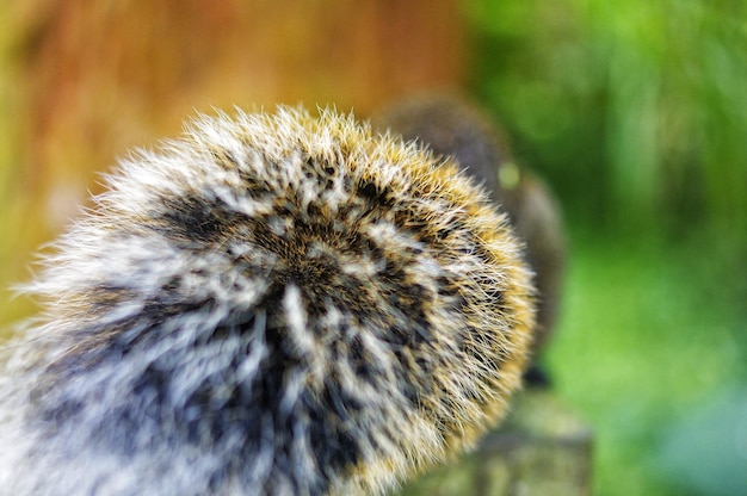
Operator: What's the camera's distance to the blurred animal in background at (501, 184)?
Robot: about 66.9 centimetres
